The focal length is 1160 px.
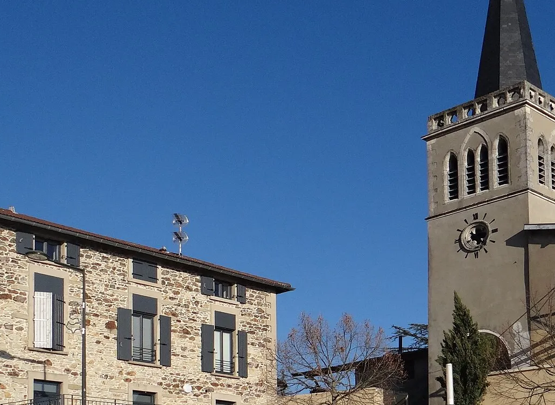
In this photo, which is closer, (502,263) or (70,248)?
(70,248)

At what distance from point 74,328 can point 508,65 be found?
19.2 metres

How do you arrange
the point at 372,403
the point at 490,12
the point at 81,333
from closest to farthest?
the point at 81,333, the point at 372,403, the point at 490,12

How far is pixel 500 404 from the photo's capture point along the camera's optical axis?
31.5m

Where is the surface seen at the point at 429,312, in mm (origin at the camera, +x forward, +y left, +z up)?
(39388, -5199, -3755)

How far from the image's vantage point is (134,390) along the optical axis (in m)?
31.8

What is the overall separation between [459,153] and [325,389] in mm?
10251

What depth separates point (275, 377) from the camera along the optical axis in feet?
119

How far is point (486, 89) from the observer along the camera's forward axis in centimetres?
4182

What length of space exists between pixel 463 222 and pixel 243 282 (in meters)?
8.44

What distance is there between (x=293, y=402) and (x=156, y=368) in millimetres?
5852

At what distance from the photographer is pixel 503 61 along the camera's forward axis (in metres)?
41.8

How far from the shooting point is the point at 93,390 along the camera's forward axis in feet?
101

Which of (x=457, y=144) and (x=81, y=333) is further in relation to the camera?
(x=457, y=144)

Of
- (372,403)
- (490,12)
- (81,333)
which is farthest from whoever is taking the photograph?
(490,12)

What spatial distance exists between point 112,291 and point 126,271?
77cm

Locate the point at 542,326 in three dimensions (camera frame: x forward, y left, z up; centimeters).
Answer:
(3483, -807, -378)

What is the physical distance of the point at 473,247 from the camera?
38.7m

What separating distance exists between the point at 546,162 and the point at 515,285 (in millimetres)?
4867

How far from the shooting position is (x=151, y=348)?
1288 inches

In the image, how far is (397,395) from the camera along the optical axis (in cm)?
3734

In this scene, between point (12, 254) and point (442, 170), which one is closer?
point (12, 254)

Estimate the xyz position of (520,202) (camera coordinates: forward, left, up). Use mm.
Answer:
(37563, -7974, -2)
